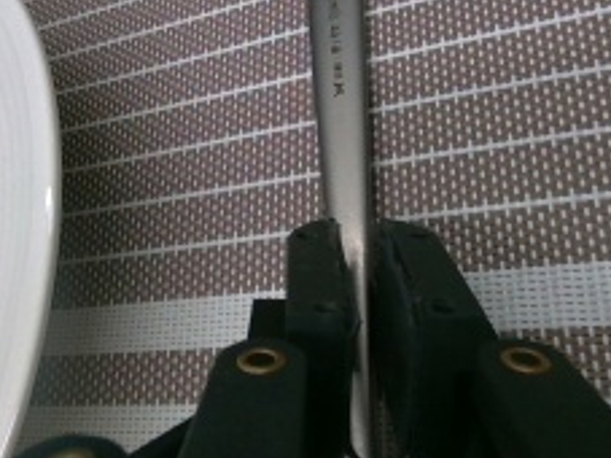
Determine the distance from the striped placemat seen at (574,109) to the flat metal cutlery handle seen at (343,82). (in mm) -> 47mm
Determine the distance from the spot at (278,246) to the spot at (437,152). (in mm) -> 39mm
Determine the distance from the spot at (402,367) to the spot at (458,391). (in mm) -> 8mm
